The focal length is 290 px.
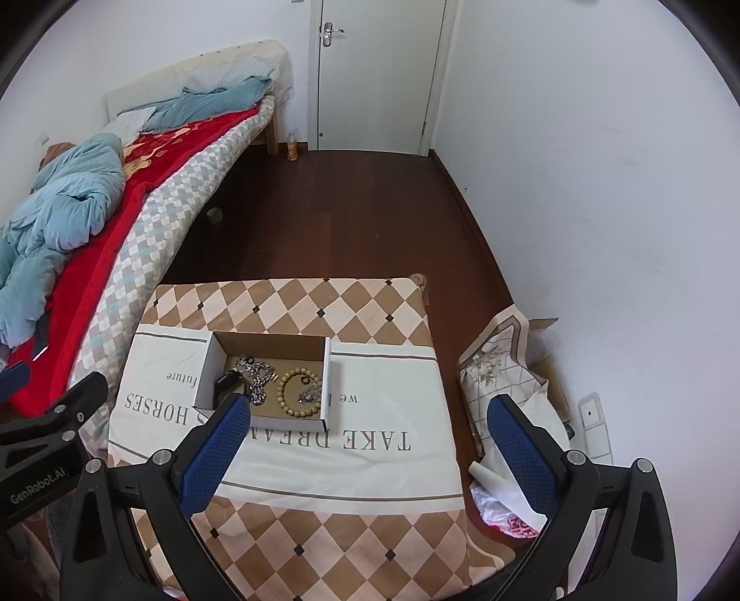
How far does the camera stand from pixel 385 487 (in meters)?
0.338

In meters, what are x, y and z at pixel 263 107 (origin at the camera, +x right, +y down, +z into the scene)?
(-0.613, -1.212, 1.264)

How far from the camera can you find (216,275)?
43.74 inches

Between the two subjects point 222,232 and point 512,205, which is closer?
point 512,205

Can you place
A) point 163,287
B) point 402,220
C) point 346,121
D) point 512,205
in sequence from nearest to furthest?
point 163,287, point 512,205, point 402,220, point 346,121

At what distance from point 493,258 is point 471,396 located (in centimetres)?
76.1

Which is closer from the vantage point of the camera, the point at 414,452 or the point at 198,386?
the point at 198,386

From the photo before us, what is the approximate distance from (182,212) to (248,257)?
501mm

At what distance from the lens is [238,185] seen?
1.570m

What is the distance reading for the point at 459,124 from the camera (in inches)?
55.49

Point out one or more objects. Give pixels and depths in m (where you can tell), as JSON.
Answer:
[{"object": "carton", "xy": [553, 388], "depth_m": 0.720}, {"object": "black band", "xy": [225, 382]}, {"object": "wooden bead bracelet", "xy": [296, 393]}, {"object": "silver chain", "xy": [259, 377]}, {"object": "open cardboard box", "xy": [327, 379], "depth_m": 0.354}, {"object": "checked cloth", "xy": [393, 416], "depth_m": 0.402}]

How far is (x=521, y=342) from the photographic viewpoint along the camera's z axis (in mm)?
735

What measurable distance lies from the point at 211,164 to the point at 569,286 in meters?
1.315

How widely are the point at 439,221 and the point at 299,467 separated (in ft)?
4.669

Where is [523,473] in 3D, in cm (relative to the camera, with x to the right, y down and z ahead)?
(5.2, 5.3, 7.4)

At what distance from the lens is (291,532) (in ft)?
0.943

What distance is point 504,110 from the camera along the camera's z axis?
0.925m

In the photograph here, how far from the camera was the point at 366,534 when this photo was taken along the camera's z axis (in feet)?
0.973
